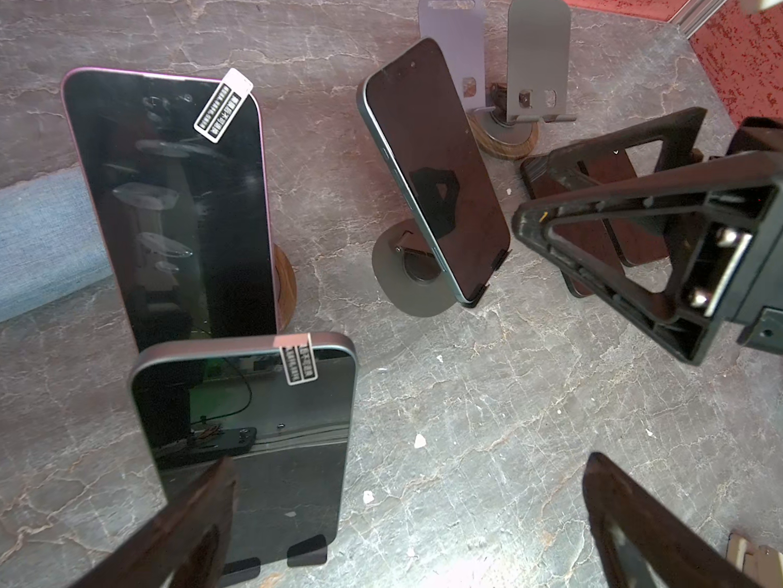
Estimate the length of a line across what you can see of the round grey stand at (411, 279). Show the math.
Actual size ≈ 7.9 cm
Endpoints: (385, 231), (431, 316)
Size in pixels = √((431 − 385)² + (316 − 231)²) = 97 px
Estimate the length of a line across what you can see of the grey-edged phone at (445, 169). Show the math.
Actual size ≈ 14.4 cm
Endpoints: (391, 62), (495, 269)
Size in pixels = √((495 − 391)² + (269 − 62)²) = 232 px
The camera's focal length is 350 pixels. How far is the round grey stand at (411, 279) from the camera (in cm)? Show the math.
Depth = focal length × actual size / size in pixels = 350 × 7.9 / 97 = 28.5 cm
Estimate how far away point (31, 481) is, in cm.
19.1
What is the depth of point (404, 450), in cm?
25.1
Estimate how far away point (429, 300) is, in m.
0.294
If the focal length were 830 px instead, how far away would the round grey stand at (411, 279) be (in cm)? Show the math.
Depth = focal length × actual size / size in pixels = 830 × 7.9 / 97 = 67.6 cm
